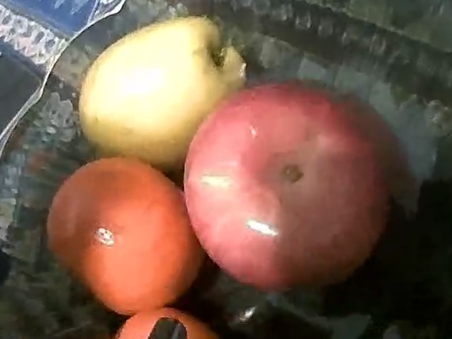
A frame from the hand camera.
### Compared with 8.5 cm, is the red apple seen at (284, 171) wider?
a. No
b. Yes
a

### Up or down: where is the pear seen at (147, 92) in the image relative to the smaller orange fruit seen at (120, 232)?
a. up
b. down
a

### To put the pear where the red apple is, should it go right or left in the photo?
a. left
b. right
b

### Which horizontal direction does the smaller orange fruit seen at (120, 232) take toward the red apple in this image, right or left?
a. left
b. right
b

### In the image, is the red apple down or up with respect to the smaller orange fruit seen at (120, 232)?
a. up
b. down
a

